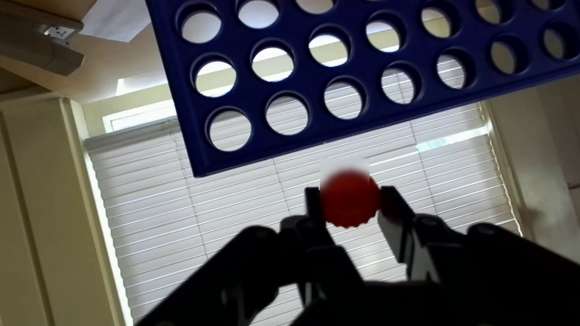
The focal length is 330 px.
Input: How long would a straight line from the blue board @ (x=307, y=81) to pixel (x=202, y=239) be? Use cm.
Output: 58.7 centimeters
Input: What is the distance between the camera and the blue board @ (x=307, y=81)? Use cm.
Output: 19.0 centimeters
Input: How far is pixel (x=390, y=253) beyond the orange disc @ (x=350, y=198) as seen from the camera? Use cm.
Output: 58.3 centimeters
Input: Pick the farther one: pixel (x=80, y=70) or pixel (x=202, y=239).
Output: pixel (x=202, y=239)
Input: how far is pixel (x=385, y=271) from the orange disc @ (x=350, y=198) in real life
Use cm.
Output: 64.4 centimeters
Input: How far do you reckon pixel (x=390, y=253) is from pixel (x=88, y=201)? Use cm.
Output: 64.4 centimeters
